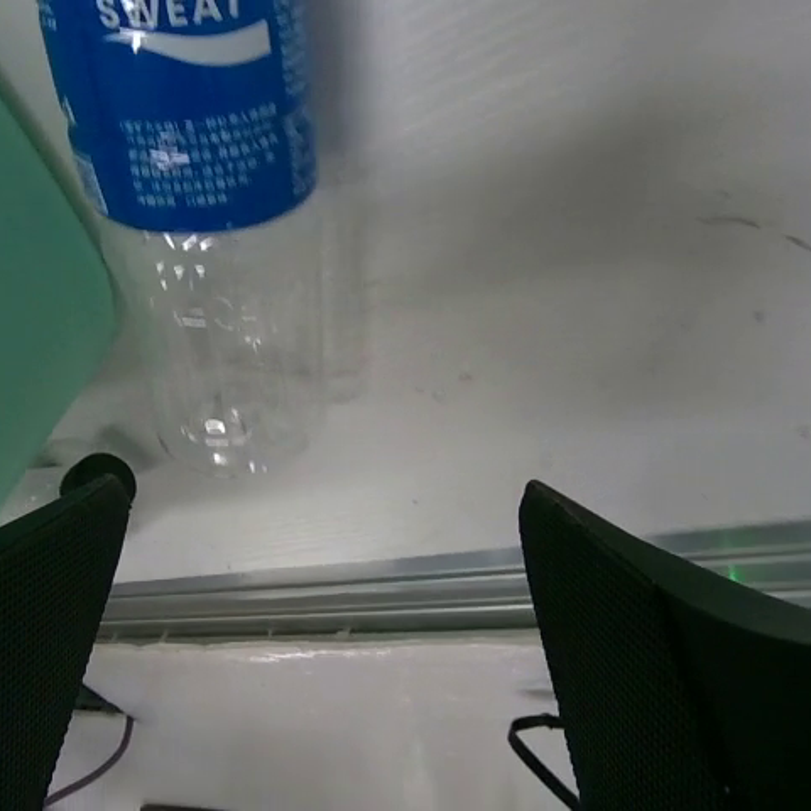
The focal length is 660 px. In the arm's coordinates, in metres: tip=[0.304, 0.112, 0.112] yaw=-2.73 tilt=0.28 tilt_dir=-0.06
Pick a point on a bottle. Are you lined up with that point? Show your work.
Bottle: at (183, 93)
Going straight down, the gripper lands at: (409, 258)
Gap right in the picture ≈ -0.042 m
Gap up in the picture ≈ 0.068 m
Picture right, in the arm's axes = (cos(yaw), sin(yaw)) = (cos(-2.73), sin(-2.73)) = (-0.916, -0.400)
Picture up, in the arm's axes = (-sin(yaw), cos(yaw)) = (0.400, -0.916)
Move = gap right × picture right + gap up × picture up = -0.042 × (-0.916, -0.400) + 0.068 × (0.400, -0.916) = (0.066, -0.045) m
Goal = tip + move = (0.304, 0.112) + (0.066, -0.045) = (0.370, 0.067) m
Length of the move = √(0.066² + (-0.045)²) = 0.080 m
Lined up (within 0.02 m)? 0.080 ≥ 0.02, so no
